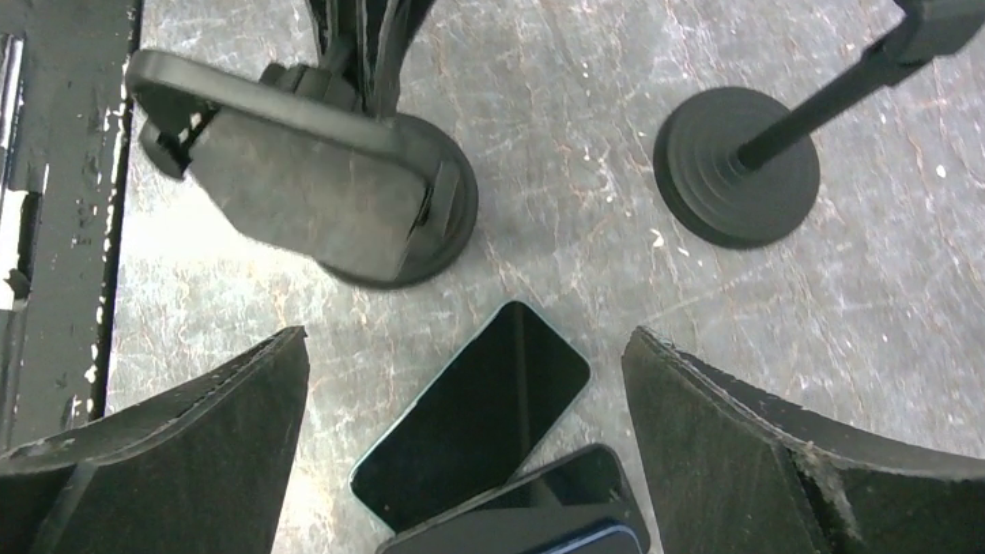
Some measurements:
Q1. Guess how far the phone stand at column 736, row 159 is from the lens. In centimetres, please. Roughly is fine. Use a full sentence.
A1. From the viewpoint of this photo, the phone stand at column 736, row 159 is 38 centimetres away.

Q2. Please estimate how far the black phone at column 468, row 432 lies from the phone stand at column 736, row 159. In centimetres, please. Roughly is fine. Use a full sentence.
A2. The distance from the black phone at column 468, row 432 to the phone stand at column 736, row 159 is 24 centimetres.

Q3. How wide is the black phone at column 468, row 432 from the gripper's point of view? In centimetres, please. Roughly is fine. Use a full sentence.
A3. The black phone at column 468, row 432 measures 7 centimetres across.

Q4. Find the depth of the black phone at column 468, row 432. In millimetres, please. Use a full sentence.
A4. The black phone at column 468, row 432 lies at roughly 335 millimetres from the camera.

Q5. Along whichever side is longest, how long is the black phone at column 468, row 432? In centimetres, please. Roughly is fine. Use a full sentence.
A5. The true length of the black phone at column 468, row 432, not its pixel size, is 14 centimetres.

